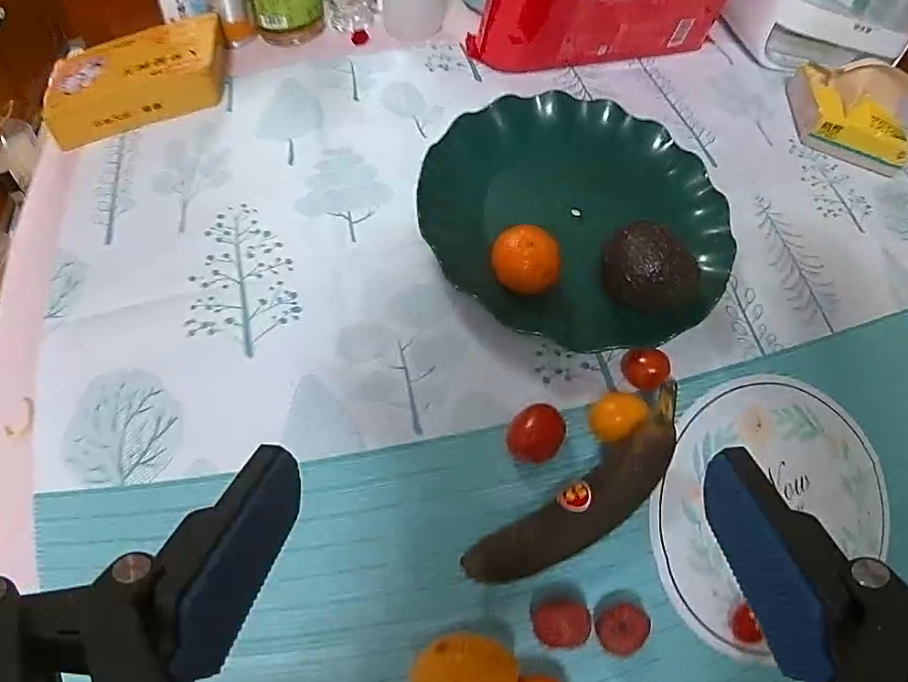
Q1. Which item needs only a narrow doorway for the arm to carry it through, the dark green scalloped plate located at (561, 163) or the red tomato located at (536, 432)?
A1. The red tomato.

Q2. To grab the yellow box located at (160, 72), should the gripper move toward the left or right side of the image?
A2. Left.

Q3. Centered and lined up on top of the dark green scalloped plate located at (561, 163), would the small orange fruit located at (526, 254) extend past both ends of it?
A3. No.

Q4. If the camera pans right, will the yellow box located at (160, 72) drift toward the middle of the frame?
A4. No.

